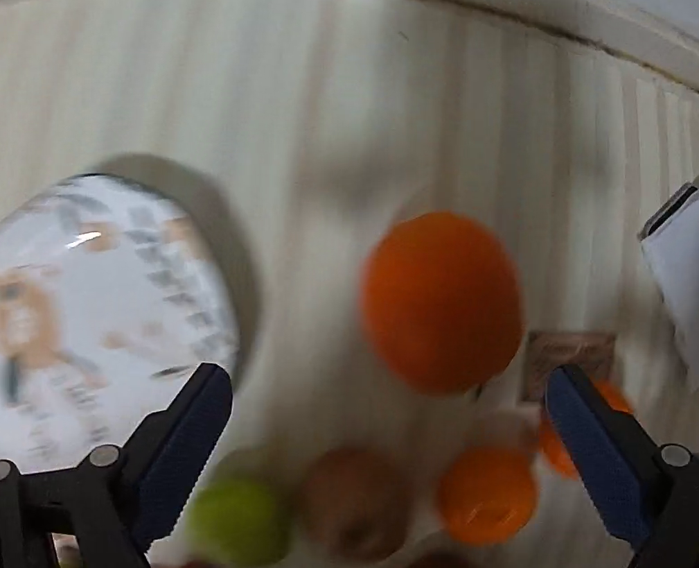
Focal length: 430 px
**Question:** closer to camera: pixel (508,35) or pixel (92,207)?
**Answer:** Going with pixel (92,207).

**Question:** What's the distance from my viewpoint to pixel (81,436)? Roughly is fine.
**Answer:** Somewhere near 206 mm.

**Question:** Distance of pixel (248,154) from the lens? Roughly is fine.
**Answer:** Close to 215 mm.

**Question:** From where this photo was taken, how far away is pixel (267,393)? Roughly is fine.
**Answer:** Around 223 mm.

